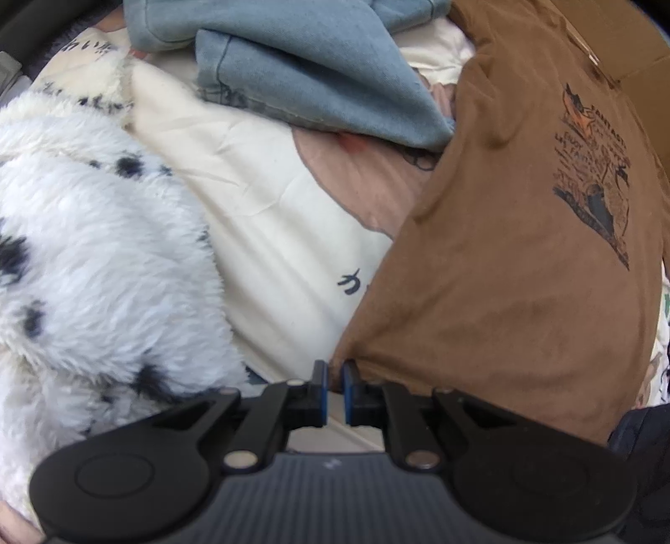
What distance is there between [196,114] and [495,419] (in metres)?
0.235

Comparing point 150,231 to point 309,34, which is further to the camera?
point 309,34

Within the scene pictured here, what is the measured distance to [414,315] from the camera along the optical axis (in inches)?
7.29

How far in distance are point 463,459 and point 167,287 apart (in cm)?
10.5

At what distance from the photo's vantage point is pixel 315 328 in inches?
7.44

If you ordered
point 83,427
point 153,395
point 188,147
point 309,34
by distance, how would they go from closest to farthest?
1. point 83,427
2. point 153,395
3. point 309,34
4. point 188,147

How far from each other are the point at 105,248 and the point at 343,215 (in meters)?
0.146

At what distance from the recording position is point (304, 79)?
168 mm

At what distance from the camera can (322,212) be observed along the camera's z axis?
7.63 inches

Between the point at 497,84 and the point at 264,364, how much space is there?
0.322 metres

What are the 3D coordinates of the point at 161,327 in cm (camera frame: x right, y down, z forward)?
(-5.6, 1.1, 9.1)

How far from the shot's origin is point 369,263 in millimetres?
200

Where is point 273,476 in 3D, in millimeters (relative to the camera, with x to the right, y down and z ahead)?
(-11, 37, 54)

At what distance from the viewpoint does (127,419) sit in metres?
0.085

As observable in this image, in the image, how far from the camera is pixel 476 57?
226mm

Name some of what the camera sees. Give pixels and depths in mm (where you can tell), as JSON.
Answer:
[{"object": "brown T-shirt", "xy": [524, 272]}, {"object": "fluffy white spotted blanket", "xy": [96, 268], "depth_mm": 77}]

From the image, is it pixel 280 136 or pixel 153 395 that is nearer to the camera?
pixel 153 395

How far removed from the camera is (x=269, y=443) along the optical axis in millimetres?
66
